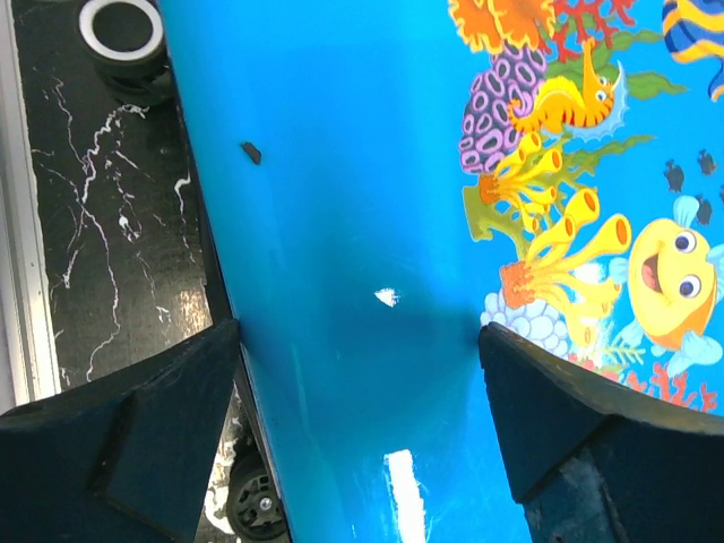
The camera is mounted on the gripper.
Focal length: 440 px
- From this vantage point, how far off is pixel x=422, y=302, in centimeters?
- ~14.2 centimeters.
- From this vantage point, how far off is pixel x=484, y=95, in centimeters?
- ~14.3 centimeters.
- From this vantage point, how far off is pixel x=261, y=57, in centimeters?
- ~12.2 centimeters.
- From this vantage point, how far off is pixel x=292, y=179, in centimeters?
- ~12.9 centimeters.
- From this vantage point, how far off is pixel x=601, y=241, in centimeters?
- ~16.0 centimeters.
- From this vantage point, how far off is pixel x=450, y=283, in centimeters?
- ~14.4 centimeters.
